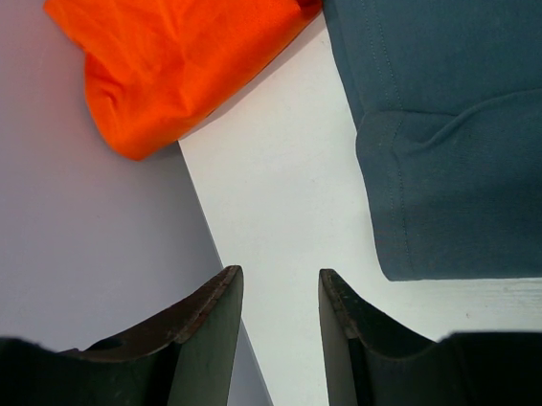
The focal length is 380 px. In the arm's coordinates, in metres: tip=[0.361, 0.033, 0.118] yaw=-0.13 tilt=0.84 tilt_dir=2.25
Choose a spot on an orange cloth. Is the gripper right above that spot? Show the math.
Orange cloth: pixel (167, 56)
Where the gripper would land: (380, 220)
Offset right in the picture ≈ -0.183 m
Offset up in the picture ≈ 0.094 m
Picture right, in the arm's axes = (cos(yaw), sin(yaw)) = (cos(-0.13), sin(-0.13)) = (0.992, -0.130)
Picture up, in the arm's axes = (-sin(yaw), cos(yaw)) = (0.130, 0.992)
Move = offset right × picture right + offset up × picture up = -0.183 × (0.992, -0.130) + 0.094 × (0.130, 0.992) = (-0.169, 0.117) m
Goal = tip + move = (0.361, 0.033) + (-0.169, 0.117) = (0.192, 0.150) m
Distance to move = √((-0.169)² + 0.117²) = 0.206 m
Lined up (within 0.02 m)? 0.206 ≥ 0.02, so no
